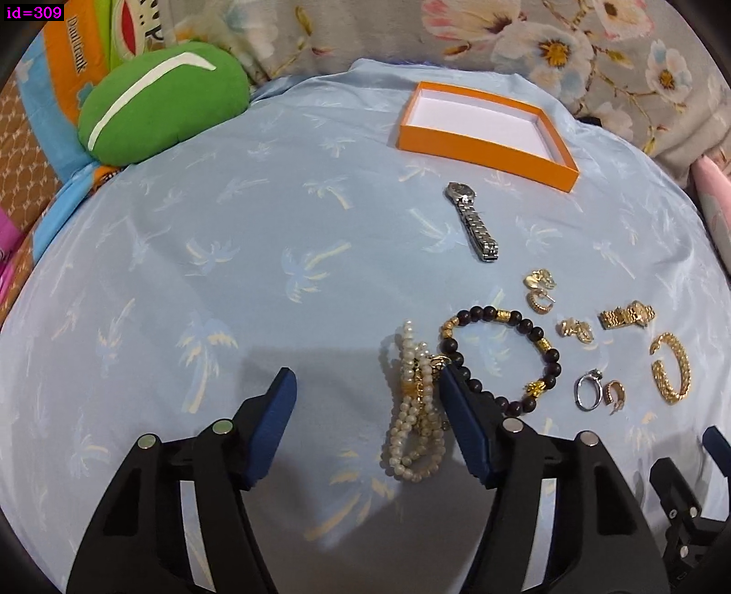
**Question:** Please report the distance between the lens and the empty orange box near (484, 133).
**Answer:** 31.6 cm

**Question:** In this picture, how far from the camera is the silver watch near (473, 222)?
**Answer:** 18.7 cm

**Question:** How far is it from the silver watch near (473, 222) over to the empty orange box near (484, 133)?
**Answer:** 23.3 cm

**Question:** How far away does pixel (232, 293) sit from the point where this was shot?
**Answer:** 15.5 cm

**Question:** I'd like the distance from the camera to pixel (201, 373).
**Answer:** 12.3 cm

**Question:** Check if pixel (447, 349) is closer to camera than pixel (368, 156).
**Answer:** yes

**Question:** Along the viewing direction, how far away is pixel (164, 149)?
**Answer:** 33.6 cm

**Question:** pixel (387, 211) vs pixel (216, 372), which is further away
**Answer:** pixel (387, 211)

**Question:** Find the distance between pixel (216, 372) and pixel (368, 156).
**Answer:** 23.7 cm

